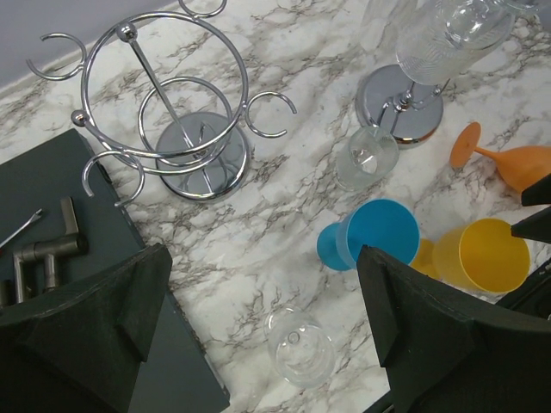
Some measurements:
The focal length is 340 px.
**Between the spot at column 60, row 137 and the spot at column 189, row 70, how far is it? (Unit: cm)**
22.4

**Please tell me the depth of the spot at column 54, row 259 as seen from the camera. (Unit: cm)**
42.9

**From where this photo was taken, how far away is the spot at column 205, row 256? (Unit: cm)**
50.7

